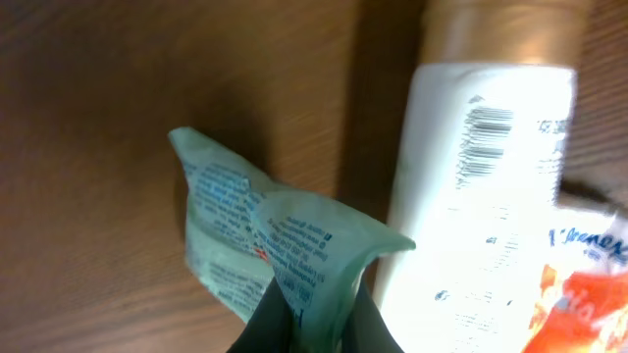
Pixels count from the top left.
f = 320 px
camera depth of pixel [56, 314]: 0.19 m.
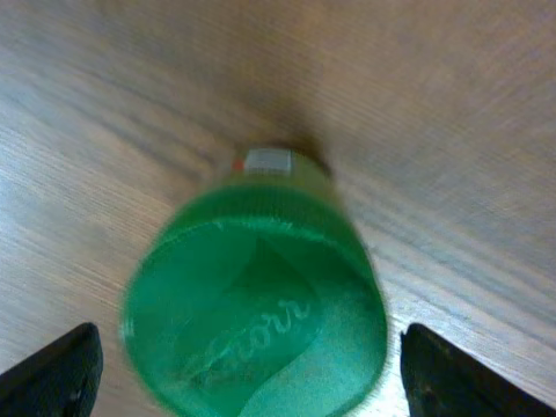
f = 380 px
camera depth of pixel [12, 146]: 0.16 m.
